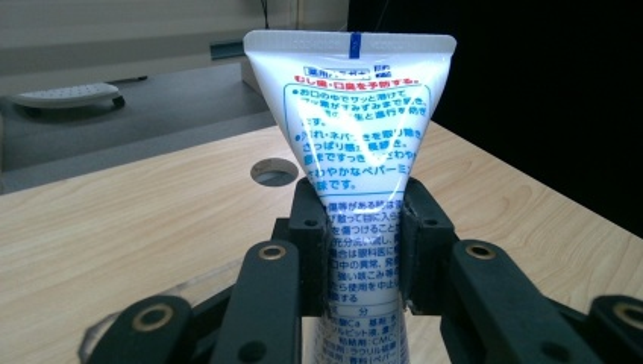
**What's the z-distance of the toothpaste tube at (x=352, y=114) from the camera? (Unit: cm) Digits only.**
9.3

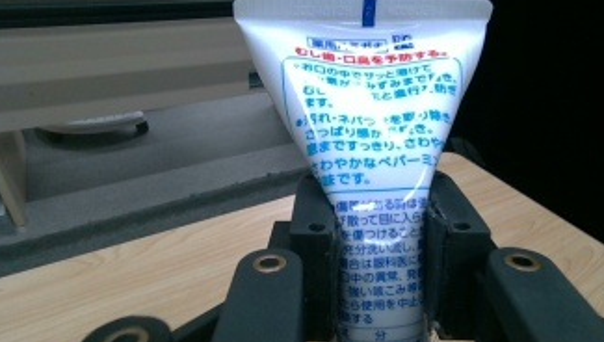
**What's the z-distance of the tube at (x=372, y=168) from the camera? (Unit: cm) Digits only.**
8.9

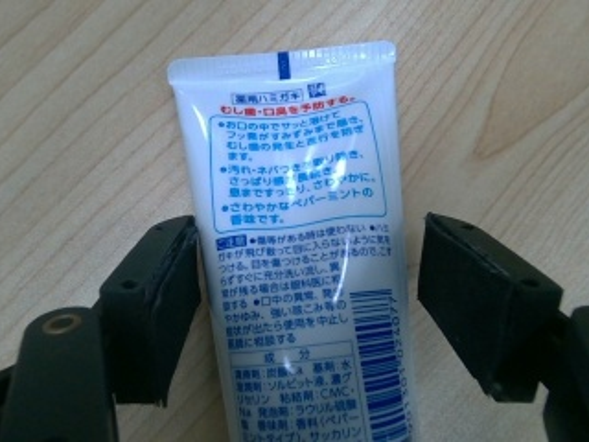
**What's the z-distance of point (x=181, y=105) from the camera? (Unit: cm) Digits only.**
10.5

